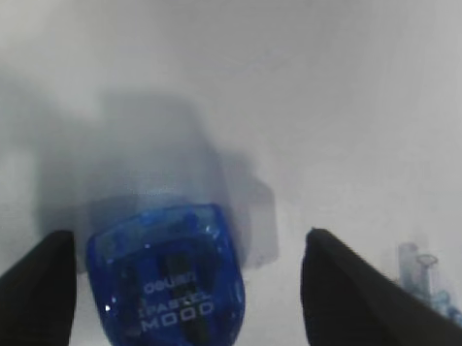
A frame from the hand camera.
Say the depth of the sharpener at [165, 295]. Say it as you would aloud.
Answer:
Four inches.
